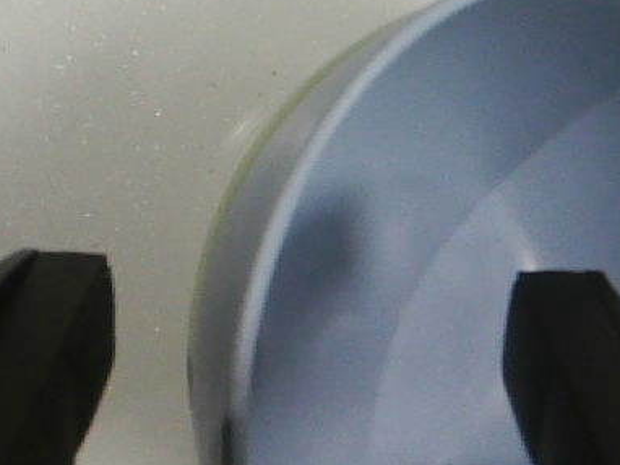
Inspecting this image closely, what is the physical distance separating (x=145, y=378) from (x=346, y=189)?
0.069 m

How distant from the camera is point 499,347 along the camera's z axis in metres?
0.201

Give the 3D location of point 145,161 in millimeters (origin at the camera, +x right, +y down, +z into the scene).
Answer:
(-41, -17, 196)

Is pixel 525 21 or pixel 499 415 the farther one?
pixel 499 415

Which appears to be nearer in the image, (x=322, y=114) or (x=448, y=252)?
(x=322, y=114)

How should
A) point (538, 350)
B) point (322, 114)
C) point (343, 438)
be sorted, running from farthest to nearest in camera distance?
point (343, 438) → point (322, 114) → point (538, 350)

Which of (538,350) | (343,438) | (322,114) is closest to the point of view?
(538,350)

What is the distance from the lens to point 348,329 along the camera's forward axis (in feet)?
0.615

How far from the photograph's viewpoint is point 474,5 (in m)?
0.156

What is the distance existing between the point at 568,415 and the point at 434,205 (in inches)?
4.18

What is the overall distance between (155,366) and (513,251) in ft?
0.306

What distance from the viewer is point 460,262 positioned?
0.198 meters

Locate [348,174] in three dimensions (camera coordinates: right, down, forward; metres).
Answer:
(0.009, -0.013, 0.180)

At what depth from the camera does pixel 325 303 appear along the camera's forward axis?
0.185 meters

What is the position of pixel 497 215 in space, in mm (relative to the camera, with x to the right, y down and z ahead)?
(47, -4, 198)

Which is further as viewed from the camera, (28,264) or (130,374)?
(130,374)

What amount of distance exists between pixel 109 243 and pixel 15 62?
49 millimetres

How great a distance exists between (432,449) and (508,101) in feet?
0.271

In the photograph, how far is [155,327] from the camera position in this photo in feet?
0.660

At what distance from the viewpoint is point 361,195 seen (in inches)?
7.24

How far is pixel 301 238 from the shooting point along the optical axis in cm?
18.0

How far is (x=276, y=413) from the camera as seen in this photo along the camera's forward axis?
17.8 cm
